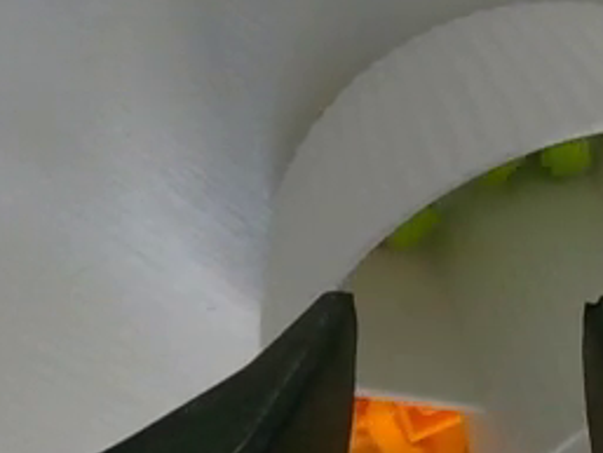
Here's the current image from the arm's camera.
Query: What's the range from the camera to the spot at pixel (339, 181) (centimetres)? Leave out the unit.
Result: 19.5
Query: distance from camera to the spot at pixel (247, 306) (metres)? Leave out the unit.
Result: 0.282
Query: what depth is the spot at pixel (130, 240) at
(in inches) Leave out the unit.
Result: 10.6
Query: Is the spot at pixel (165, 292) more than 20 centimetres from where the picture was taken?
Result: yes
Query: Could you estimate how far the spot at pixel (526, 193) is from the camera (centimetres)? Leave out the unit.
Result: 21.6
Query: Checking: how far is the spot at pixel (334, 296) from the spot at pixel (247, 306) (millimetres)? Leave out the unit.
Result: 142
